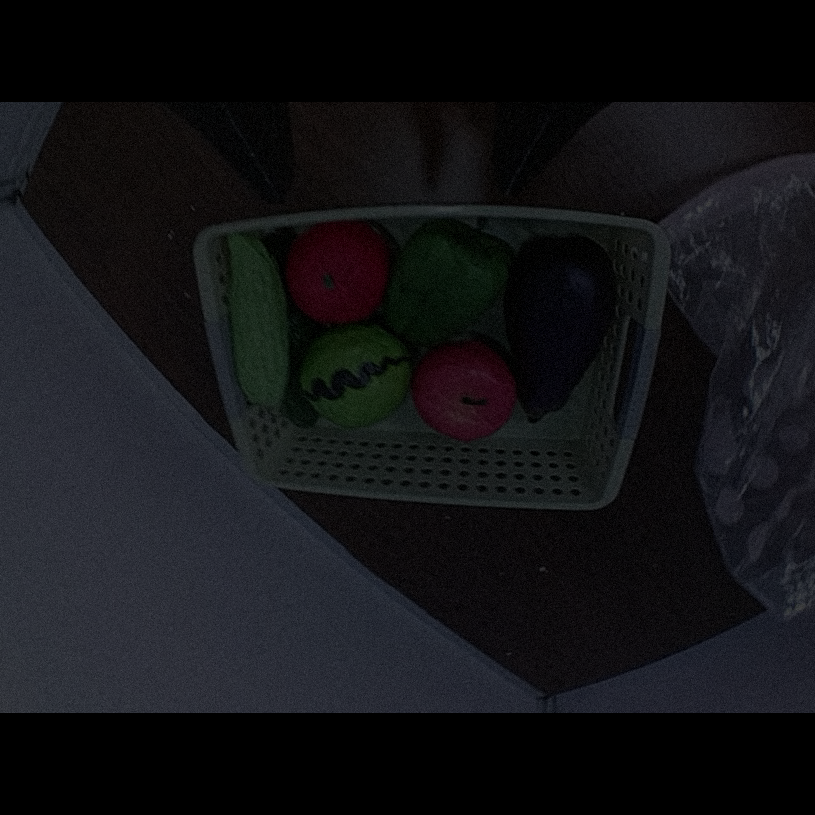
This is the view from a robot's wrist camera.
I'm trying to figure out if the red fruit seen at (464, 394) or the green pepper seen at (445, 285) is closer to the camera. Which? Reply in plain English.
That's the green pepper.
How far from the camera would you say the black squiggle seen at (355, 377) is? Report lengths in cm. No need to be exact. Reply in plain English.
The black squiggle seen at (355, 377) sits about 28 centimeters away.
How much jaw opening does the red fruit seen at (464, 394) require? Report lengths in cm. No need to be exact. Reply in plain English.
Around 7 centimeters, I'd say.
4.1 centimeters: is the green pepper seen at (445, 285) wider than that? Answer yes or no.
Yes
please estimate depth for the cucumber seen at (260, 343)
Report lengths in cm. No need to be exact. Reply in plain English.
I'd estimate 28 centimeters.
